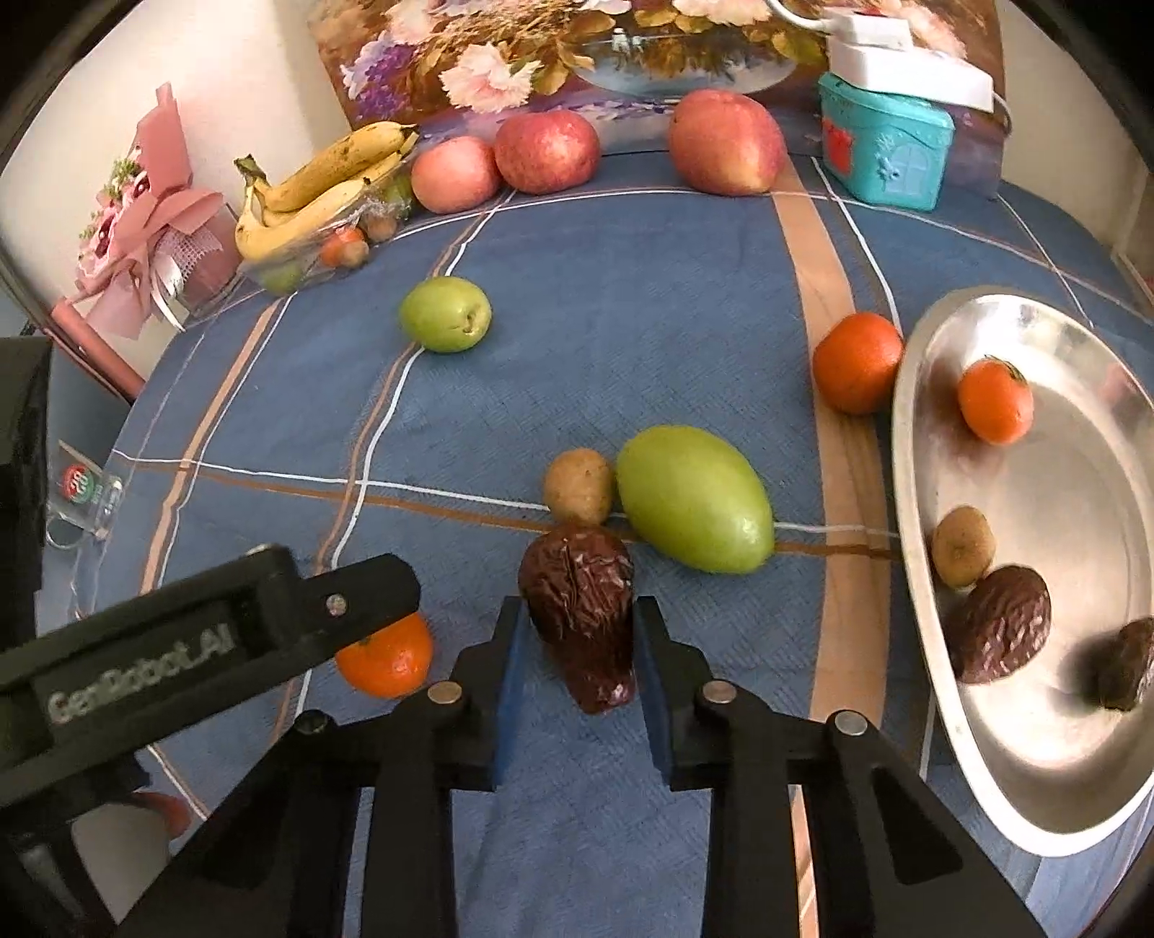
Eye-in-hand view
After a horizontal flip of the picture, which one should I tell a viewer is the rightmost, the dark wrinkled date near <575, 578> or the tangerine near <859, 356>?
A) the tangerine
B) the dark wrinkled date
B)
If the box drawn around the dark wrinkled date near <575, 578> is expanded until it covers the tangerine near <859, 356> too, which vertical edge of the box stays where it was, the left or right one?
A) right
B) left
B)
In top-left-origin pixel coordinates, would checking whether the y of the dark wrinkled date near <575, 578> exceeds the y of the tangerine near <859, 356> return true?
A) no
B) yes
B)
